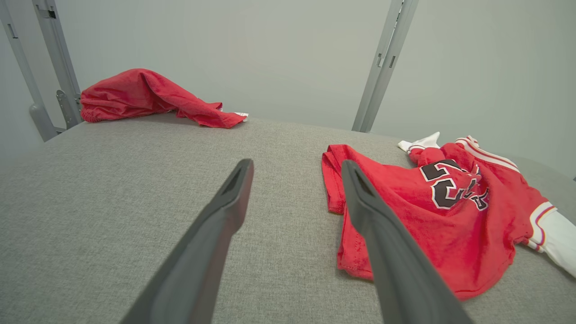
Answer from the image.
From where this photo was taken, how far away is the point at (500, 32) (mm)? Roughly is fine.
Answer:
about 617 millimeters
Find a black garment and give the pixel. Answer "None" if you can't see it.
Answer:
None
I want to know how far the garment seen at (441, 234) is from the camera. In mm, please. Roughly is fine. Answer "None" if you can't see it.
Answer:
about 226 millimeters
